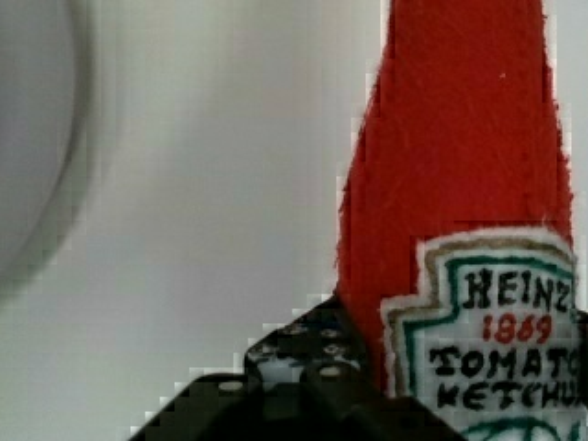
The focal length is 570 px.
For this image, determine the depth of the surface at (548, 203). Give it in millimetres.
I'd estimate 137 millimetres.

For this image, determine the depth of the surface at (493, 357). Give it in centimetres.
13.2 centimetres.

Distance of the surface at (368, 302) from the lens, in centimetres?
The depth is 14.1 centimetres.

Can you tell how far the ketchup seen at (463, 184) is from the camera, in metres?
Approximately 0.136 metres.

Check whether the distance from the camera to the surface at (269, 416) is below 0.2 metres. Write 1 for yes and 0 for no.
1

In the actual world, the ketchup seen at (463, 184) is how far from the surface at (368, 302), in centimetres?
Just about 3.8 centimetres.

